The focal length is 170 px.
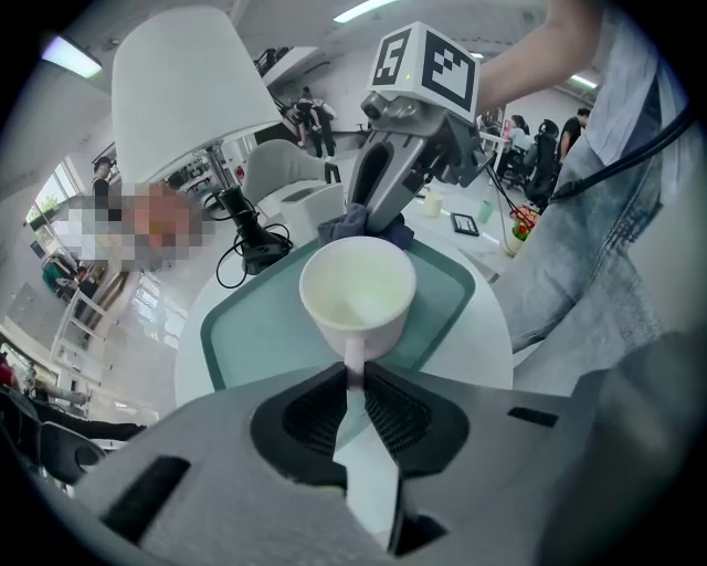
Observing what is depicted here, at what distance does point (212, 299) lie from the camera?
0.764 feet

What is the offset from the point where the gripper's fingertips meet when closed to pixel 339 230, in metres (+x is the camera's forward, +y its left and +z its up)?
(0.036, 0.020, 0.099)

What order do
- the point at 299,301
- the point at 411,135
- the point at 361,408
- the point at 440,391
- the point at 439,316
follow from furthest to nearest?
the point at 299,301 > the point at 439,316 > the point at 361,408 > the point at 411,135 > the point at 440,391

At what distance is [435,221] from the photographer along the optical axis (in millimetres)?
697

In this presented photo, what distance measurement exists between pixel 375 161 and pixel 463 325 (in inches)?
8.34

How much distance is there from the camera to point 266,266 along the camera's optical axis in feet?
0.836

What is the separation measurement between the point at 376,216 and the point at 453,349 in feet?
0.531

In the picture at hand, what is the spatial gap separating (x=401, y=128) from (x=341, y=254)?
12.9cm

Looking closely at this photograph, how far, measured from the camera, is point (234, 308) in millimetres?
224

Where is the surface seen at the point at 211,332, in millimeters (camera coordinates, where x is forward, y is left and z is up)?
(201, 213, -76)

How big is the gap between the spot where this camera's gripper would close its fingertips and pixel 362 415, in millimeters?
74

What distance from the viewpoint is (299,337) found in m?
0.189

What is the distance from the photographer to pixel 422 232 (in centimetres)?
28.0

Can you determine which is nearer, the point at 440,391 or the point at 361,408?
the point at 440,391

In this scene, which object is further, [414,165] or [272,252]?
[272,252]

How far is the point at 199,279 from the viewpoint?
1.282 meters

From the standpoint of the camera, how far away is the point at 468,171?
13.6 cm

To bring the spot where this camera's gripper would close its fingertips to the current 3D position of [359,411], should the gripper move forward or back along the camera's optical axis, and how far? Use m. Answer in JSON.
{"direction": "forward", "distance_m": 0.023}

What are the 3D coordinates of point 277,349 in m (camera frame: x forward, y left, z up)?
(0.181, 0.090, -0.082)

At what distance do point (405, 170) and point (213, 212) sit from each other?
3.170 m

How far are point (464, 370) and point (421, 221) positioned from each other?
2.278 ft

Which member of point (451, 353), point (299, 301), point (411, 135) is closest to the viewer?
point (411, 135)

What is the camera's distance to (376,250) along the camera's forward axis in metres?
0.145

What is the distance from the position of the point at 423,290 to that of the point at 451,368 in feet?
0.328

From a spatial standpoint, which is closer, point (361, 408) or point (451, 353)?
point (361, 408)

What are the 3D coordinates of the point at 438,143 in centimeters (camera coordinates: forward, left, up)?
(10.9, -7.2, 11.8)

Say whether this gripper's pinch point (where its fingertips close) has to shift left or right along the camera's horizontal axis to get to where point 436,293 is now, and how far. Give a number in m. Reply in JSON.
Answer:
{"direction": "right", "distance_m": 0.099}
